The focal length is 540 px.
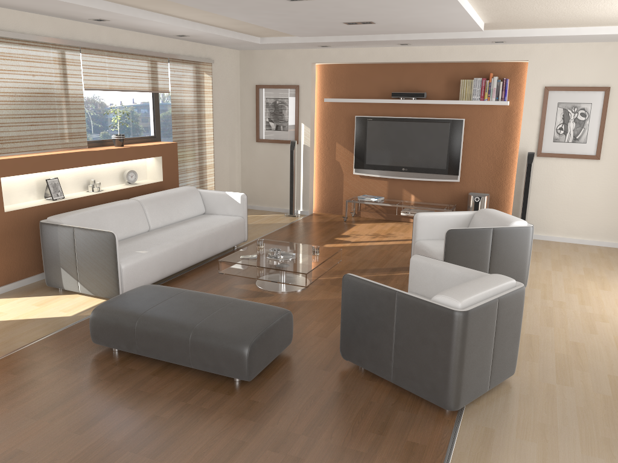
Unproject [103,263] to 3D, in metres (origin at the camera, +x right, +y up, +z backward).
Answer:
(-1.76, -0.27, -4.60)

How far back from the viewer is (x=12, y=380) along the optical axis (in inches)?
134

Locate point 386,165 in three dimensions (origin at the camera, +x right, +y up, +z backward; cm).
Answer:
(116, 99, -799)

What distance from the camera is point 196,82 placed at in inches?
292

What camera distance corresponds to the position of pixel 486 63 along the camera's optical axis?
7239mm

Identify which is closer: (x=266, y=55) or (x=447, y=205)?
(x=447, y=205)

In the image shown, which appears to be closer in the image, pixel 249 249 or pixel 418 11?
pixel 418 11

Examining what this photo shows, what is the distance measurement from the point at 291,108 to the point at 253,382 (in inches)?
220

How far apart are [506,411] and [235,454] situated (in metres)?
1.60

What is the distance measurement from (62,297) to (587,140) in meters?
6.28

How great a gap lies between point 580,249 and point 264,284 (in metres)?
4.16

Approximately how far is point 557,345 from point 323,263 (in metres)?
2.07

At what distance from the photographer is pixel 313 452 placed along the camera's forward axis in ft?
9.03

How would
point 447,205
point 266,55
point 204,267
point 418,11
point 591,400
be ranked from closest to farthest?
point 591,400, point 418,11, point 204,267, point 447,205, point 266,55

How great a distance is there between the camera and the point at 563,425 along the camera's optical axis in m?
3.02

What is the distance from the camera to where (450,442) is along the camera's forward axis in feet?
9.34

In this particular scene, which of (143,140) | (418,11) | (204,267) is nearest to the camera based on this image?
(418,11)

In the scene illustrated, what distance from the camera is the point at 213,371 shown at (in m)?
3.39

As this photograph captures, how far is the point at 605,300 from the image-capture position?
4.98m

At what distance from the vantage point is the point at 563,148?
685 cm

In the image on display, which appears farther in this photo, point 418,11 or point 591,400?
point 418,11

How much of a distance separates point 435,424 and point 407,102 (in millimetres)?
5457

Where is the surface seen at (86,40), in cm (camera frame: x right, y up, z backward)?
(-233, 201, -561)
